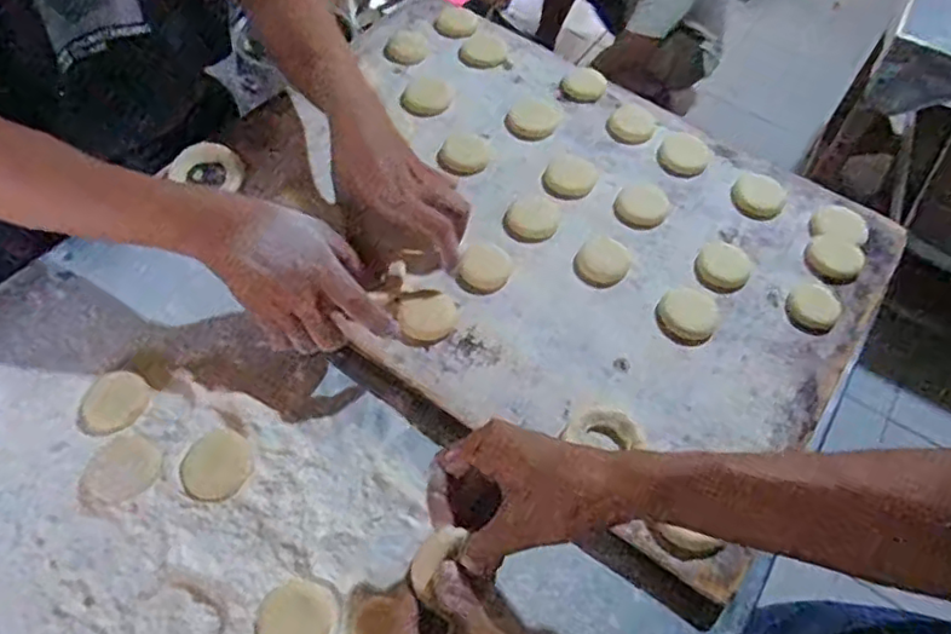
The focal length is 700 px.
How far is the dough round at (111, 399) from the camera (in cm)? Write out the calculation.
Edges: (139, 375), (85, 432)
Real size ≈ 6.1 cm
Size in pixels = √((139 − 85)² + (432 − 375)²) = 79 px
Distance = focal length × real size / size in pixels = 700 × 6.1 / 79 = 54.1 cm
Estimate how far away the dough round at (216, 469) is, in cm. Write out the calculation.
Edges: (216, 428), (216, 502)
Real size ≈ 5.4 cm
Size in pixels = 502 − 428 = 74 px
Distance = focal length × real size / size in pixels = 700 × 5.4 / 74 = 51.1 cm
